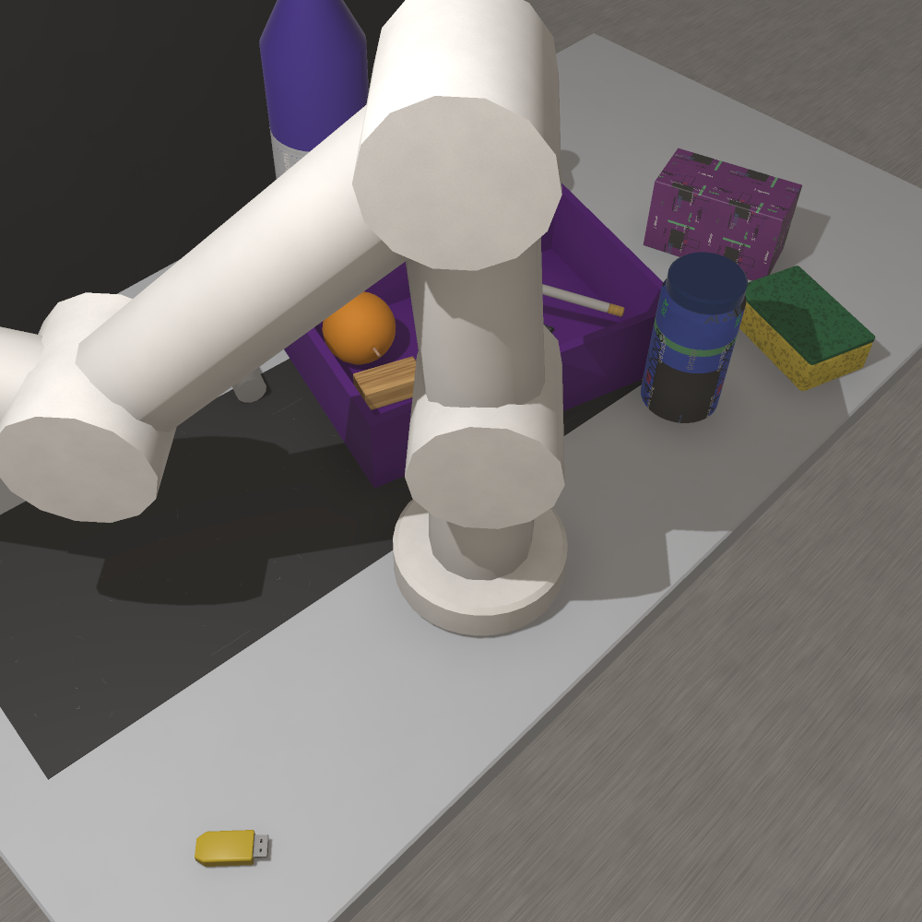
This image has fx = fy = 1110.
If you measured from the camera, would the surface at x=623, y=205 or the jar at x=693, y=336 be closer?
jar at x=693, y=336

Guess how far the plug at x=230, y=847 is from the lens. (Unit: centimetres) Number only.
69.8

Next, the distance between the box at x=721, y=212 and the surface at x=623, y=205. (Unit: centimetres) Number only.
14.1

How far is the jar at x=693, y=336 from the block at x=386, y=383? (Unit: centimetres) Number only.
26.0

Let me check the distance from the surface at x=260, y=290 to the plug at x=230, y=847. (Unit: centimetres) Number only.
35.3

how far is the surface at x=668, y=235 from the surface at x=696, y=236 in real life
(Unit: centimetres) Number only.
2.9

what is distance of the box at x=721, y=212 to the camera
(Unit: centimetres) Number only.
104.8

